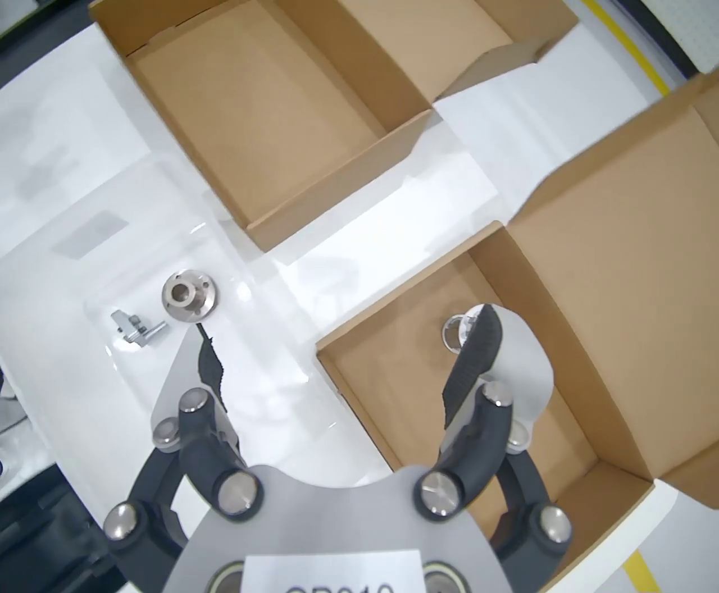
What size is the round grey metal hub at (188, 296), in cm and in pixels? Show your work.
True span: about 5.4 cm
Opposite edges: (185, 321), (193, 270)
Span in the image = sqrt((193 - 185)^2 + (321 - 270)^2) = 52 px
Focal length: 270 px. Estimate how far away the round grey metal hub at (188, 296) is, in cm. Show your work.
Distance = focal length * true span / span in the image = 270 * 5.4 / 52 = 28.0 cm
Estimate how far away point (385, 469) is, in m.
0.291
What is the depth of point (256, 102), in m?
0.309
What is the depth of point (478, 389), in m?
0.079
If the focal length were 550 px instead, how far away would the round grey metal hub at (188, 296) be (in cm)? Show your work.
Distance = focal length * true span / span in the image = 550 * 5.4 / 52 = 57.1 cm
